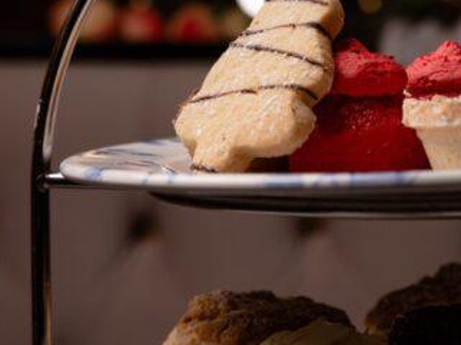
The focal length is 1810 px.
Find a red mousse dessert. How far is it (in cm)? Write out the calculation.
Location: (361, 118)
Edge pixels: (350, 171), (375, 53)
Size in pixels = sqrt((375 - 350)^2 + (171 - 53)^2) = 121 px
Physical size ≈ 3.7 cm
Depth = focal length * physical size / size in pixels = 1810 * 3.7 / 121 = 55.3 cm
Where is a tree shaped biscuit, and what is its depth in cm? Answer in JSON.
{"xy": [265, 80], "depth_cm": 56.4}
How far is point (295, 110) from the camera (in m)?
0.539
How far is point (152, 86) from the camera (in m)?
0.861
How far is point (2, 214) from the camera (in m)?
0.843
